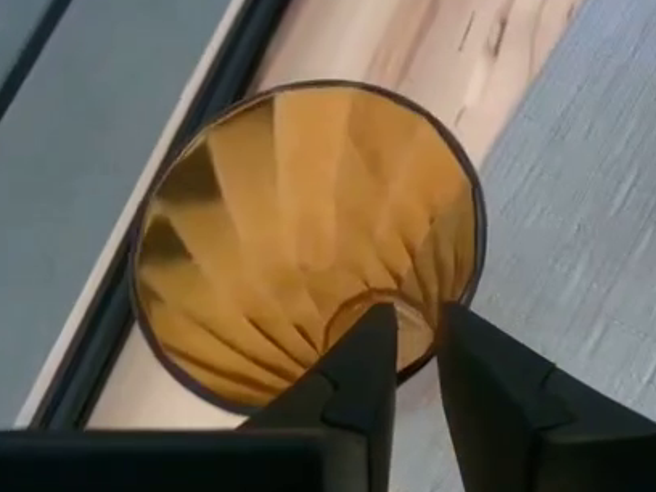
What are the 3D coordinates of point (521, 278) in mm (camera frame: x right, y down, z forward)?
(98, 17, 257)

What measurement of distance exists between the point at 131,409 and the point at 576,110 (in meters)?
0.297

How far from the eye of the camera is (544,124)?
0.275m

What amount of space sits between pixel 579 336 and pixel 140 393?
0.237m

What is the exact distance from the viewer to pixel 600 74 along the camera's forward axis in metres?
0.274

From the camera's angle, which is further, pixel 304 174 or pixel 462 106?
pixel 462 106

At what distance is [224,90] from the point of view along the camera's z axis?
0.337m

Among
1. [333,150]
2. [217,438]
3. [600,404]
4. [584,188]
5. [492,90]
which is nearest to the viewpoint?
[217,438]

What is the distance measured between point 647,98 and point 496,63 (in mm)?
84

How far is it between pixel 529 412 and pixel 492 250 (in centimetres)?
21.4

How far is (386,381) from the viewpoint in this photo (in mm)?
72

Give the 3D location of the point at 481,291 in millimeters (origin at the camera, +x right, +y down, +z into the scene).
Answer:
(79, 23, 261)

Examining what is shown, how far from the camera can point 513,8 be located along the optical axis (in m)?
0.300

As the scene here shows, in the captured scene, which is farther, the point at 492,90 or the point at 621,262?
the point at 492,90

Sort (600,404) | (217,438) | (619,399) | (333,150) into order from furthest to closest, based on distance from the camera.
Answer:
(619,399) → (333,150) → (600,404) → (217,438)

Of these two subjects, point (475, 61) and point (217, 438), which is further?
point (475, 61)

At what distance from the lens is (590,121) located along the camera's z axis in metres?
0.269

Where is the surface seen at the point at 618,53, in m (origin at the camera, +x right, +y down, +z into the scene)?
(0.162, -0.107, 0.274)

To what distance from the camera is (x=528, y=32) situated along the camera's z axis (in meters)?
0.293

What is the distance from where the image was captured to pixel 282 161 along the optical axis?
14.8 cm

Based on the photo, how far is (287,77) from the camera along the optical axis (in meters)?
0.333

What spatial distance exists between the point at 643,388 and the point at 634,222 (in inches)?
3.17

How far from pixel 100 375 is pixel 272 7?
9.96 inches
